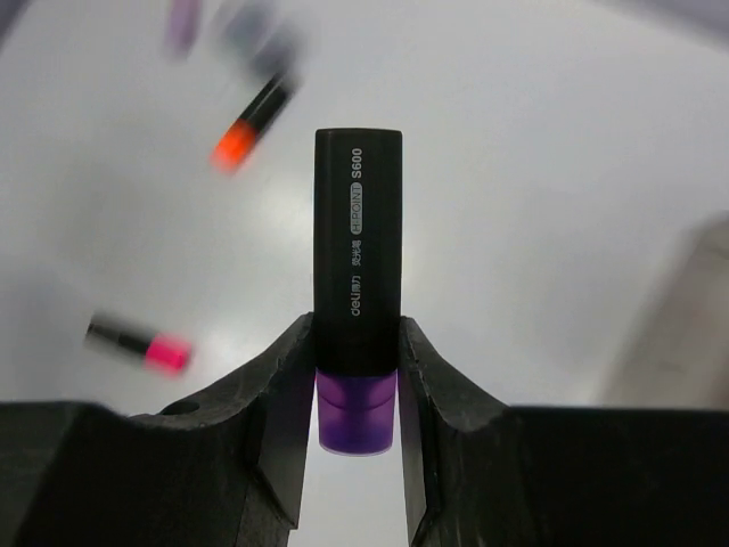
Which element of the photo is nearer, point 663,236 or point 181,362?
point 663,236

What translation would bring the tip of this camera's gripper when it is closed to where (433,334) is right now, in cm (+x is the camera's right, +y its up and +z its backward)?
(5.8, -3.7, -24.8)

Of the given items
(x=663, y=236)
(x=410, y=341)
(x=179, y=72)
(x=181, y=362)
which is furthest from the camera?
(x=179, y=72)

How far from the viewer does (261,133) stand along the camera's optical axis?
44.1cm

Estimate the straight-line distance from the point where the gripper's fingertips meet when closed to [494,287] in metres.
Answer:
0.271

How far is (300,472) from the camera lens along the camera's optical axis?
103 mm

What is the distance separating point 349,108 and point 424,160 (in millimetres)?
90

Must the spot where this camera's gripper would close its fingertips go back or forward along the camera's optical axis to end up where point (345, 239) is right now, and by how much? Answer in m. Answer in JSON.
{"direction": "back", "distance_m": 0.024}

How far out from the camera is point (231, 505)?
62 mm

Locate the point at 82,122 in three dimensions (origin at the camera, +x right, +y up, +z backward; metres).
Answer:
(-0.307, 0.157, -0.468)

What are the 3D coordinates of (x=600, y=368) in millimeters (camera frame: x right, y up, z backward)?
(193, -82, -377)

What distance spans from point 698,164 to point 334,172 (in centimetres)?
40.2

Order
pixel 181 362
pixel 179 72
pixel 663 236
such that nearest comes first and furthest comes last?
pixel 663 236
pixel 181 362
pixel 179 72

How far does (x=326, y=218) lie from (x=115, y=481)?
0.309 feet

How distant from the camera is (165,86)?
46.0cm

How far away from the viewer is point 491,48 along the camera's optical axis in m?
0.422

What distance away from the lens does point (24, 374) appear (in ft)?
1.449

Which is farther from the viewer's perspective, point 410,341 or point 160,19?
point 160,19

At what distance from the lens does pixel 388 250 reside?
12.9 cm

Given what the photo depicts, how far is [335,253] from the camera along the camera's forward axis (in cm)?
12.6

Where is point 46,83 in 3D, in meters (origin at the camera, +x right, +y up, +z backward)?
(-0.354, 0.203, -0.479)

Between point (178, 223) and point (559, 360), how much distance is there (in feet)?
1.240

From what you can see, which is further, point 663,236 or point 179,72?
point 179,72

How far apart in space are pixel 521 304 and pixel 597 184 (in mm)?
128

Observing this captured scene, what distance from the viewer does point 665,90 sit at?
1.304ft

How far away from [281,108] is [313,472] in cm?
34.4

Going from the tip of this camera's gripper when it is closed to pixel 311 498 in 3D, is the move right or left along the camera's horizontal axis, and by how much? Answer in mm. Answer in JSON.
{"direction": "left", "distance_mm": 50}
